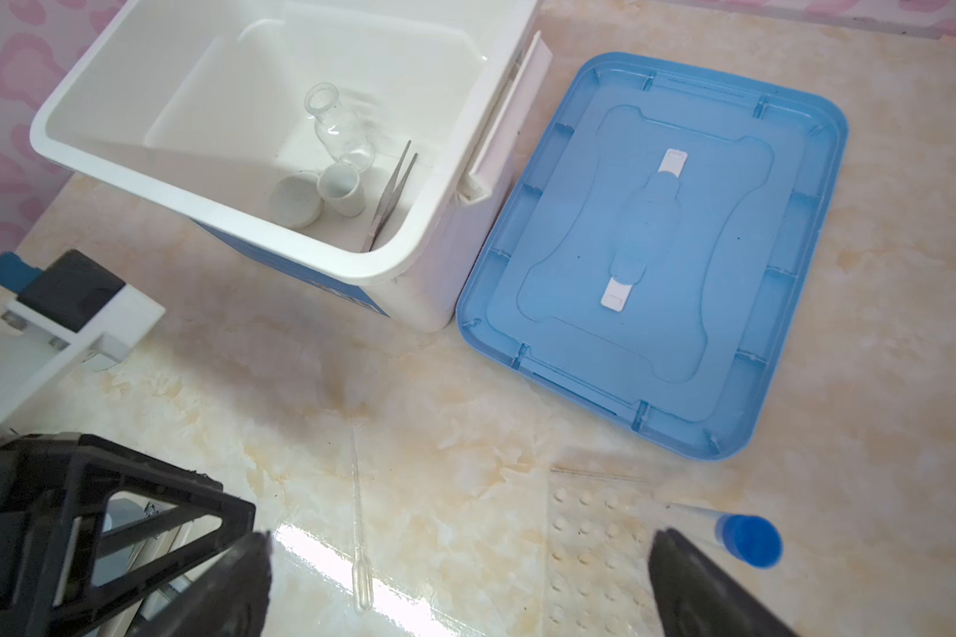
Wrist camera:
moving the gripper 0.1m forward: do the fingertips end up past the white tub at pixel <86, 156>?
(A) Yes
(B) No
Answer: B
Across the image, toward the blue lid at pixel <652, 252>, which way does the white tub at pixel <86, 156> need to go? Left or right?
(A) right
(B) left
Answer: A
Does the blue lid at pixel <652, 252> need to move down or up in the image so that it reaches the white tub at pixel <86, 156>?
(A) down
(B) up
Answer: B
